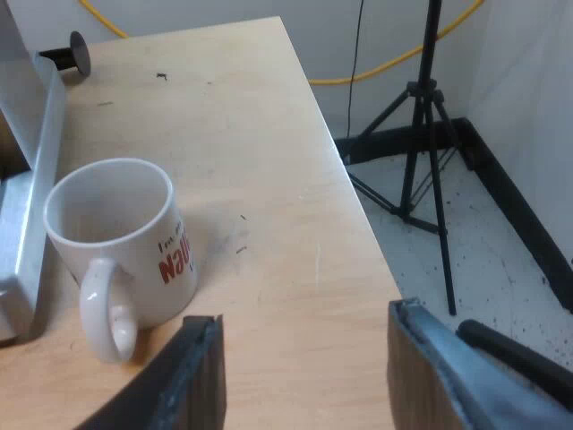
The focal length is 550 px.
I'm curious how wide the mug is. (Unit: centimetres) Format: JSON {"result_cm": 7.7}
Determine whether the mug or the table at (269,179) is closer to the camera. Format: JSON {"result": "mug"}
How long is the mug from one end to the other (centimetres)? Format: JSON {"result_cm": 12.1}
